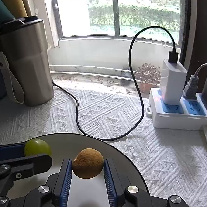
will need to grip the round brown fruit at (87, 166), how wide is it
2.4 centimeters
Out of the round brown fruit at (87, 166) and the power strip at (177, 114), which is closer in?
the round brown fruit
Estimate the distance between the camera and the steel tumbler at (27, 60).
19.6 centimeters
